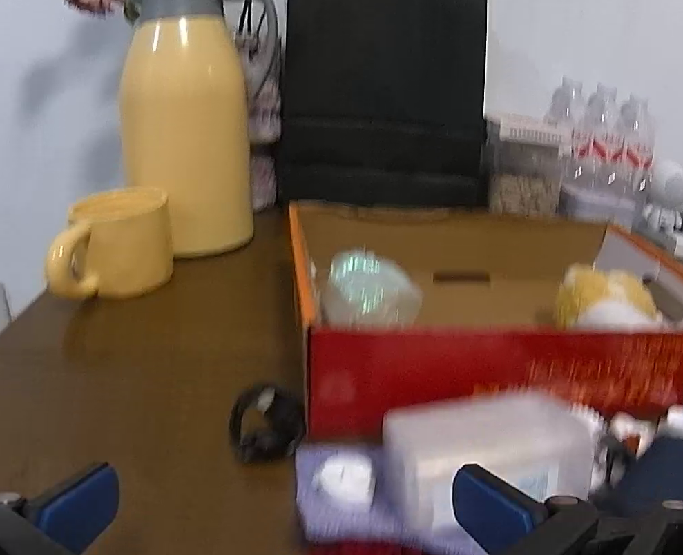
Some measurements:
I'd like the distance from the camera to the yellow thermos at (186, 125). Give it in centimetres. 47.5 cm.
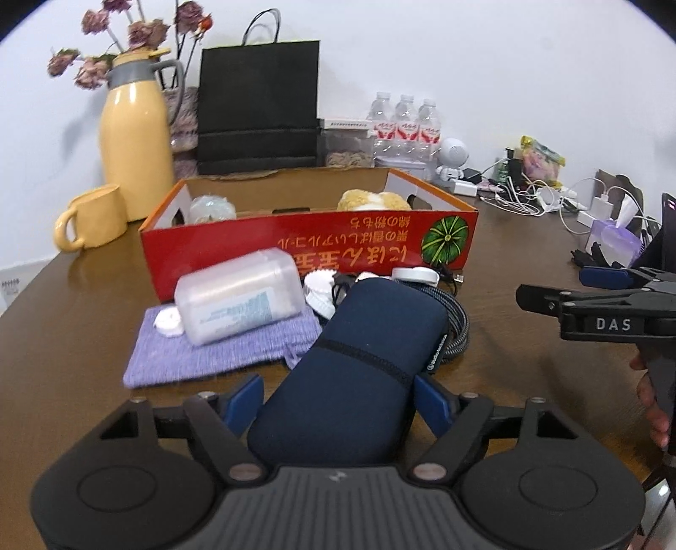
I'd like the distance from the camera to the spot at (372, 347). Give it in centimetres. 14.7 cm.
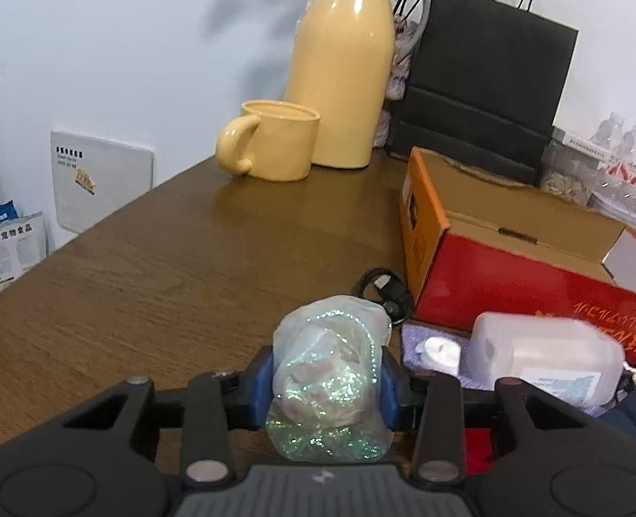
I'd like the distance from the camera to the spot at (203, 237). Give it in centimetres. 31.2 cm.
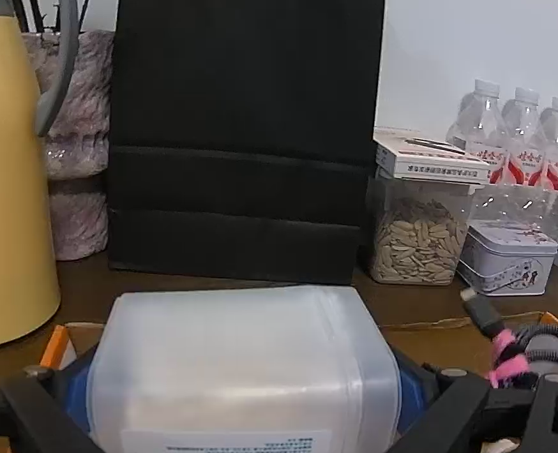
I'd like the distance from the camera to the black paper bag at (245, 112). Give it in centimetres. 43.5 cm.
